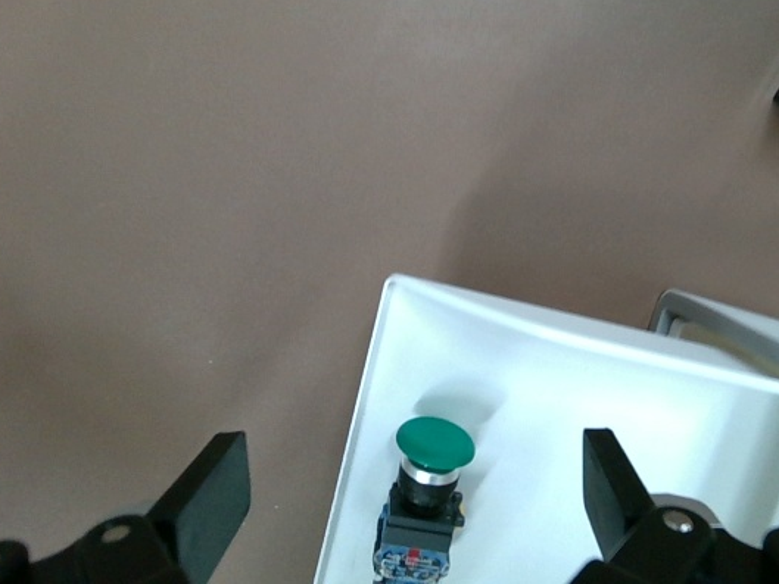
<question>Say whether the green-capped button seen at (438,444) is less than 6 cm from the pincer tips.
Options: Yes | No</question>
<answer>No</answer>
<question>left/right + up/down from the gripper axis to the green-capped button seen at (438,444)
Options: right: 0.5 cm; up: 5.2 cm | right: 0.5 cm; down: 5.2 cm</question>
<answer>right: 0.5 cm; down: 5.2 cm</answer>
